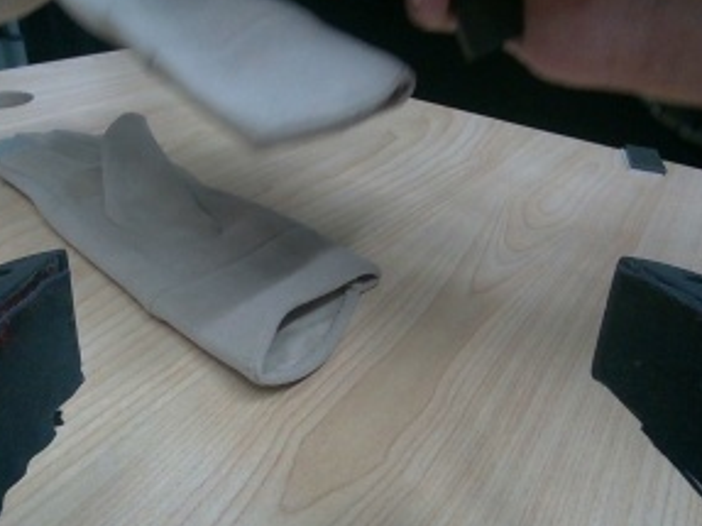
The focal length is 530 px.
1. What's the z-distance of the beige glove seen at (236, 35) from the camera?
It's about 7.3in away.
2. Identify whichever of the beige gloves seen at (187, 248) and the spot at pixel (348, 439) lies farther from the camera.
Looks like the beige gloves seen at (187, 248).
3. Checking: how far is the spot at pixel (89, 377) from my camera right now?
The spot at pixel (89, 377) sits about 6.6in away.
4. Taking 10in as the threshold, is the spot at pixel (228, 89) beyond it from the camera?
no
